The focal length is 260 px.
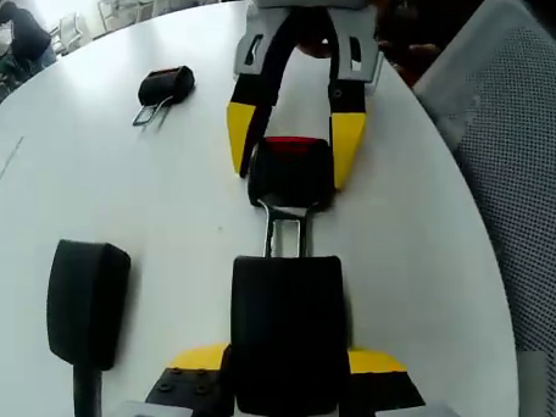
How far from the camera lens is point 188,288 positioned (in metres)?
0.137

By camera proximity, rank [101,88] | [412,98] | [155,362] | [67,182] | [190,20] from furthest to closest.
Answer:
[190,20] > [101,88] > [412,98] > [67,182] > [155,362]

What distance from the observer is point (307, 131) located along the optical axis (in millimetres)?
201

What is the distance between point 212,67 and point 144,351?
293 mm

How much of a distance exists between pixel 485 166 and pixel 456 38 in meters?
0.142

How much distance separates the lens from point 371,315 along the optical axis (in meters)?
0.126

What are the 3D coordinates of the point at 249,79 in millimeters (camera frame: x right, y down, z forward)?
(-20, -88, 161)

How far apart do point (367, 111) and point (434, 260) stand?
14.5 cm

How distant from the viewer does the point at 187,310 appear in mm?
130

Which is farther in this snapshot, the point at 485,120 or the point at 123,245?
the point at 485,120

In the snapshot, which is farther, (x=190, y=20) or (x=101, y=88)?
(x=190, y=20)

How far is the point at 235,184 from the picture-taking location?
174 mm

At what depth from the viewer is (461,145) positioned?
0.662 ft

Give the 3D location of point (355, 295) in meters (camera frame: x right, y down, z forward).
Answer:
(0.043, 0.048, 0.133)

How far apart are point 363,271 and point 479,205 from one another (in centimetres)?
14.3

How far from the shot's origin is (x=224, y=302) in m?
0.133

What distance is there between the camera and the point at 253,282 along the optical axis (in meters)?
0.106

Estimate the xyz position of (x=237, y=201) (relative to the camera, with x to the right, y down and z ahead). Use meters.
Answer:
(-0.027, -0.004, 0.167)

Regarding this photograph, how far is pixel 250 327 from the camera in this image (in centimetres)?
9.7

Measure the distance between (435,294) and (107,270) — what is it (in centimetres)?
19.3

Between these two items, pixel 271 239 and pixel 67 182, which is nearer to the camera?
pixel 271 239

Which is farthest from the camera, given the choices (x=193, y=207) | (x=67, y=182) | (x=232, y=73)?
(x=232, y=73)

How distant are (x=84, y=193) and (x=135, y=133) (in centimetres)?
7.4
